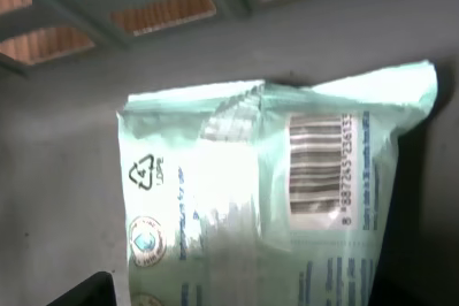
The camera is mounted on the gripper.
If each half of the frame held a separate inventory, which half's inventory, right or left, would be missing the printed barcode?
left
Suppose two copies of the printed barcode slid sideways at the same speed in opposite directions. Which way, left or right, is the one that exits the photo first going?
right
